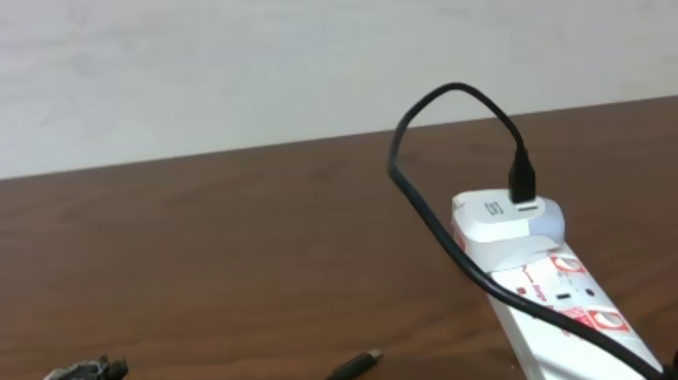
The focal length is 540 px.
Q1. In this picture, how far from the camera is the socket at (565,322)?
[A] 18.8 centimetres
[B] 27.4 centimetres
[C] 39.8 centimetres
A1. [B] 27.4 centimetres

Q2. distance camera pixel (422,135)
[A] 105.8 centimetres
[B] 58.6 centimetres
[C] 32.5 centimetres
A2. [B] 58.6 centimetres

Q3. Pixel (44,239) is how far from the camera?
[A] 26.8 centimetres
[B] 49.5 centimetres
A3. [B] 49.5 centimetres

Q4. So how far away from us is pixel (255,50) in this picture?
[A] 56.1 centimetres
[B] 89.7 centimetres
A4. [A] 56.1 centimetres

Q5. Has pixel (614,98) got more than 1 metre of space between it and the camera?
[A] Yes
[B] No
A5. [B] No

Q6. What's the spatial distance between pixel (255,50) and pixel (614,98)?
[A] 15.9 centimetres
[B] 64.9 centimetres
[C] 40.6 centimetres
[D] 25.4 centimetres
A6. [C] 40.6 centimetres

